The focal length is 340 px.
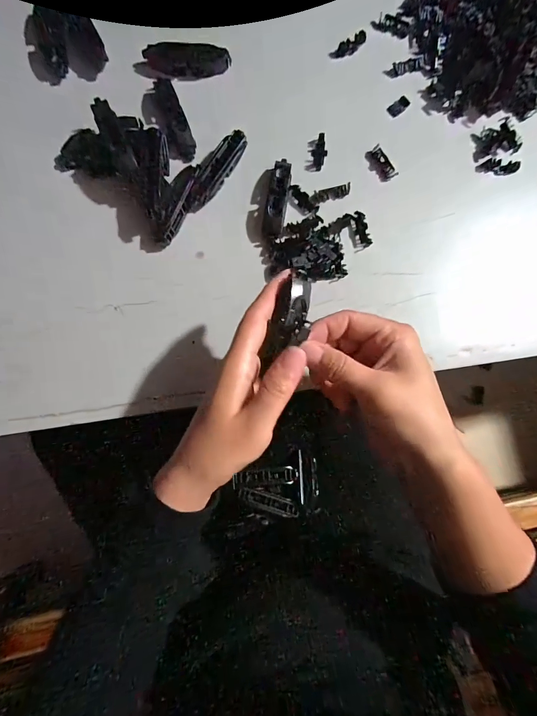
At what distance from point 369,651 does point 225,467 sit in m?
0.305

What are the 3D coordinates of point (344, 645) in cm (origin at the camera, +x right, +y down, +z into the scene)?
(7.9, 29.8, 35.1)

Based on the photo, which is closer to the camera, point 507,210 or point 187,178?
point 187,178

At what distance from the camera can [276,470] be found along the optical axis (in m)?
0.413

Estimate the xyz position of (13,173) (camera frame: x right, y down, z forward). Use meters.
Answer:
(-0.324, -0.234, 0.430)

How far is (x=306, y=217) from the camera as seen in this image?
1.033ft

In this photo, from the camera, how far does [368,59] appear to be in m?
0.345

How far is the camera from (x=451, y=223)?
35.1 cm

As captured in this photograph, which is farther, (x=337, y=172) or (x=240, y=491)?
(x=240, y=491)

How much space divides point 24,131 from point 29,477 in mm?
428

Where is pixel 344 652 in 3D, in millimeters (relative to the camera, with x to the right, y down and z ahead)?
(78, 302, 347)

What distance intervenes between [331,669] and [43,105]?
0.743 metres

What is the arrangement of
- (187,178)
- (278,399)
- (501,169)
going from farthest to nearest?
(501,169) → (187,178) → (278,399)

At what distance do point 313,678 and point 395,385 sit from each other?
334 mm

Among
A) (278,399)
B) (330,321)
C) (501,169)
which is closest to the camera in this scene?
(278,399)

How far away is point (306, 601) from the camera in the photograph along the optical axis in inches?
14.58

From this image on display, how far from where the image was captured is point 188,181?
0.989ft

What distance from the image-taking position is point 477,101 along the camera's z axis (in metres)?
0.338

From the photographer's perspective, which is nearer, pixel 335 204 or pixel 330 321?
pixel 330 321

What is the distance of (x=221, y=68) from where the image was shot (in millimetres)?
331

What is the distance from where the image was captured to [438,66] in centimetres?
34.0

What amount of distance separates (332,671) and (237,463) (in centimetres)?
30.0

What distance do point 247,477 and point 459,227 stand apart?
1.186ft
